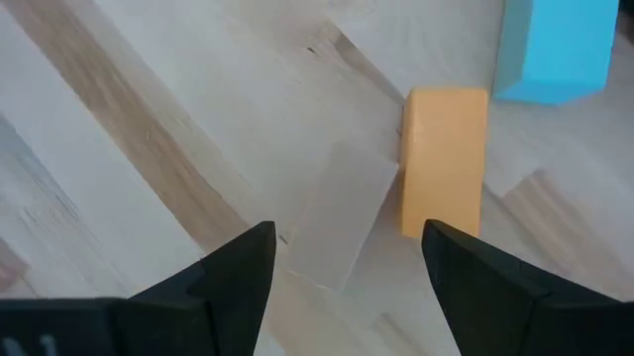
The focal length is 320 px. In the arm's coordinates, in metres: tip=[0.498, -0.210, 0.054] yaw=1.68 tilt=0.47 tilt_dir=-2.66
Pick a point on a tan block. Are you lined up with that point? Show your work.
Tan block: pixel (337, 214)
Going straight down, the gripper lands at: (356, 228)
Error right in the picture ≈ -0.008 m
Error up in the picture ≈ 0.006 m
Picture right, in the arm's axes = (cos(yaw), sin(yaw)) = (cos(1.68), sin(1.68)) = (-0.109, 0.994)
Picture up, in the arm's axes = (-sin(yaw), cos(yaw)) = (-0.994, -0.109)
Move = error right * picture right + error up * picture up = -0.008 * (-0.109, 0.994) + 0.006 * (-0.994, -0.109) = (-0.005, -0.009) m
Target = tip + move = (0.498, -0.210) + (-0.005, -0.009) = (0.493, -0.219) m
Distance to move = sqrt((-0.005)^2 + (-0.009)^2) = 0.010 m
Lined up (within 0.02 m)? 0.010 < 0.02, so yes
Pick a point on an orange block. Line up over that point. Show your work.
Orange block: pixel (443, 157)
Going straight down, the gripper lands at: (356, 228)
Error right in the picture ≈ 0.034 m
Error up in the picture ≈ 0.028 m
Picture right, in the arm's axes = (cos(yaw), sin(yaw)) = (cos(1.68), sin(1.68)) = (-0.109, 0.994)
Picture up, in the arm's axes = (-sin(yaw), cos(yaw)) = (-0.994, -0.109)
Move = error right * picture right + error up * picture up = 0.034 * (-0.109, 0.994) + 0.028 * (-0.994, -0.109) = (-0.032, 0.031) m
Target = tip + move = (0.498, -0.210) + (-0.032, 0.031) = (0.466, -0.179) m
Distance to move = sqrt((-0.032)^2 + 0.031^2) = 0.045 m
Lined up to begin with (within 0.02 m)? 0.045 >= 0.02, so no
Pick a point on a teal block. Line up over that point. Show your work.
Teal block: pixel (555, 44)
Going straight down, the gripper lands at: (356, 228)
Error right in the picture ≈ 0.075 m
Error up in the picture ≈ 0.069 m
Picture right, in the arm's axes = (cos(yaw), sin(yaw)) = (cos(1.68), sin(1.68)) = (-0.109, 0.994)
Picture up, in the arm's axes = (-sin(yaw), cos(yaw)) = (-0.994, -0.109)
Move = error right * picture right + error up * picture up = 0.075 * (-0.109, 0.994) + 0.069 * (-0.994, -0.109) = (-0.077, 0.067) m
Target = tip + move = (0.498, -0.210) + (-0.077, 0.067) = (0.421, -0.143) m
Distance to move = sqrt((-0.077)^2 + 0.067^2) = 0.102 m
Lined up to begin with (within 0.02 m)? 0.102 >= 0.02, so no
